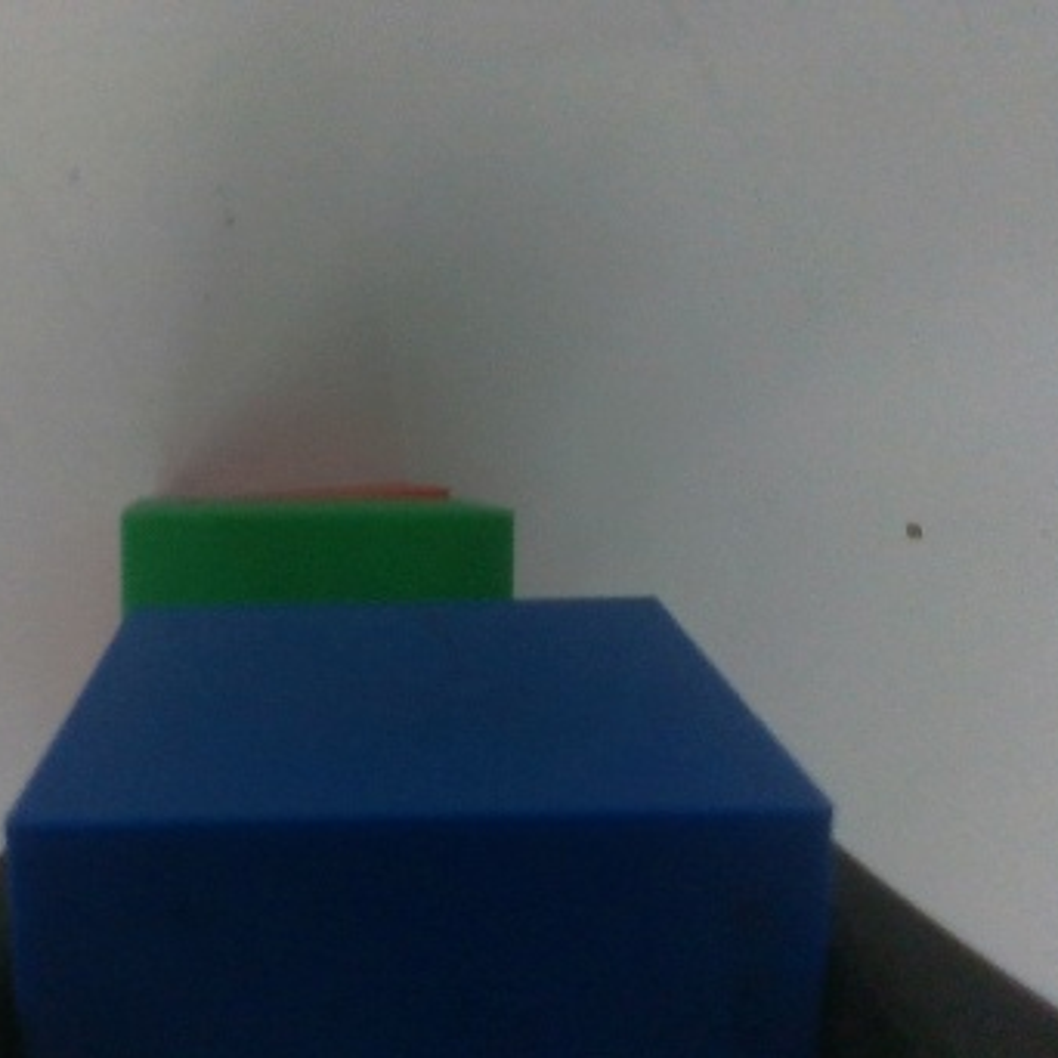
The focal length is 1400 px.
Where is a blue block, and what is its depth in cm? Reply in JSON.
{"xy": [419, 833], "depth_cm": 9.4}
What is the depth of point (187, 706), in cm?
11.7
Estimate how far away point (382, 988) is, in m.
0.09
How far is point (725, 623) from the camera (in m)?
0.29
